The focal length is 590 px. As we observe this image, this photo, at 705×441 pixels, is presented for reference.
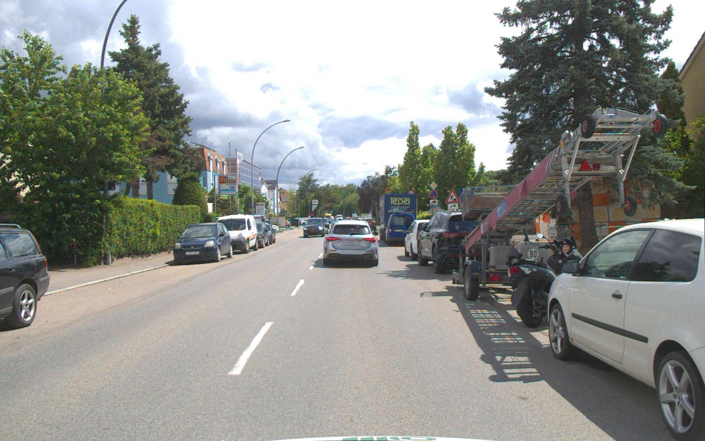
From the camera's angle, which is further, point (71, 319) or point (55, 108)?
point (55, 108)

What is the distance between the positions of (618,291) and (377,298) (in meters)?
6.61

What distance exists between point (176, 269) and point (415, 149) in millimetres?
42221

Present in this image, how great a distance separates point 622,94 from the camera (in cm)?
1773

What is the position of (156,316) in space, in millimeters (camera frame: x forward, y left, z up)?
(9521, 3240, -1525)

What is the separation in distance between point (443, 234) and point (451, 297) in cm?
504

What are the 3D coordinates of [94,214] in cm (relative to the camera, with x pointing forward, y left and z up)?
(1958, 870, 6)

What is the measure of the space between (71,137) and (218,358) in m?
14.4

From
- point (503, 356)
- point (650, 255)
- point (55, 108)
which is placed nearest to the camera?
point (650, 255)

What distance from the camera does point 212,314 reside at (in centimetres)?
961

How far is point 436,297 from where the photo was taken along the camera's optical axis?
464 inches

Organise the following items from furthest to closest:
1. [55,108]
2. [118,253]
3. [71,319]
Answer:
[118,253] > [55,108] > [71,319]

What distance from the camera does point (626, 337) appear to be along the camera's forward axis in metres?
5.02

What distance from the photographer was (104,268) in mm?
19508

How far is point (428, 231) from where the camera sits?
18697 mm

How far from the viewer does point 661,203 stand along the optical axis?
69.4 feet

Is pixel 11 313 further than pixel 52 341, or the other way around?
pixel 11 313

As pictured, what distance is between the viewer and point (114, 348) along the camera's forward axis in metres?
7.16

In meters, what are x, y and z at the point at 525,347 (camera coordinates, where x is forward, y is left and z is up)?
(7.16, -2.02, -1.50)

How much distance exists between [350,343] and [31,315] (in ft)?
16.6

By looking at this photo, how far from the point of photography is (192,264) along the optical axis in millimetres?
21925

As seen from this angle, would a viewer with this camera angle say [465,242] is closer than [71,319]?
No

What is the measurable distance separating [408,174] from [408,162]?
3.85 ft
